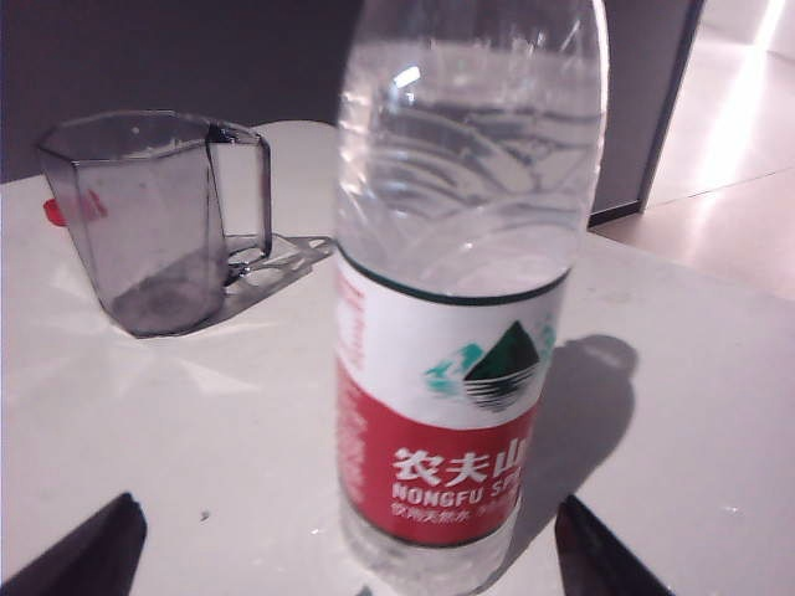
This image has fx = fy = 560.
In terms of depth, which comes first from the camera: the mug at column 149, row 222 or the bottle at column 460, row 311? the bottle
How wide does the mug at column 149, row 222 measure, in inches? A rough figure will do. 4 inches
